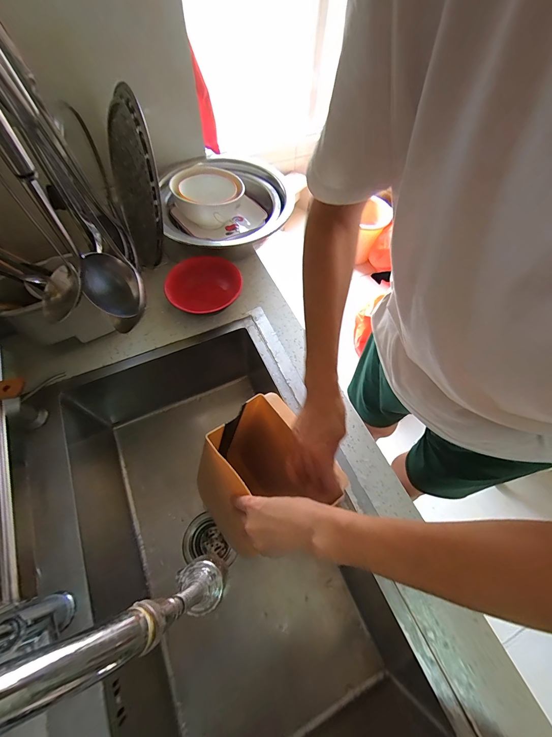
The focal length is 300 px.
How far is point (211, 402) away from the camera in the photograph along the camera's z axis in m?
0.73

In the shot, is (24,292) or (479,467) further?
(479,467)

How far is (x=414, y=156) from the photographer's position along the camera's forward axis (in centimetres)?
21.5

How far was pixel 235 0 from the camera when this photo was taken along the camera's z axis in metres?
0.86

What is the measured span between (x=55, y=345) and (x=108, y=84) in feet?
1.48

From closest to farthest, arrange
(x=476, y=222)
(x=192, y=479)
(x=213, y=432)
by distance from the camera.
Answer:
(x=476, y=222), (x=213, y=432), (x=192, y=479)

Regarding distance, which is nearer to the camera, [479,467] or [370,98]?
[370,98]

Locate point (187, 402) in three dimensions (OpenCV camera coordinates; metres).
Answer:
(-0.206, 0.080, 0.713)

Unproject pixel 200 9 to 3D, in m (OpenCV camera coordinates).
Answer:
(-0.194, -0.915, 0.778)

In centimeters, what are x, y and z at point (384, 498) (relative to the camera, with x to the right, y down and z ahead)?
(16.3, 19.6, 46.1)

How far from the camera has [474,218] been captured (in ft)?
0.67

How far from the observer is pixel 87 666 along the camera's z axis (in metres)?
0.14

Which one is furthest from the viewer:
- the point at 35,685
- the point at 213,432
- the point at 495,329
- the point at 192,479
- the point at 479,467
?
the point at 192,479

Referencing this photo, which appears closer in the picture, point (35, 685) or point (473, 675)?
point (35, 685)

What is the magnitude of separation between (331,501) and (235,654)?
36.8cm

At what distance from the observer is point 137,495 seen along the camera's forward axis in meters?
0.61

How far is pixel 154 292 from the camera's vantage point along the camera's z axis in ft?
2.06

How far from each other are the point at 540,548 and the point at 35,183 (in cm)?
51.1

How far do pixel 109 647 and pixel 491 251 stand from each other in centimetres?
31.7

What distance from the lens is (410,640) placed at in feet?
1.27

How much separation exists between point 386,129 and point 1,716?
0.38 meters

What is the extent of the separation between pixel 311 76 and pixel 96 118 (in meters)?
1.20

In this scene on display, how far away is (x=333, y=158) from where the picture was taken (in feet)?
0.85
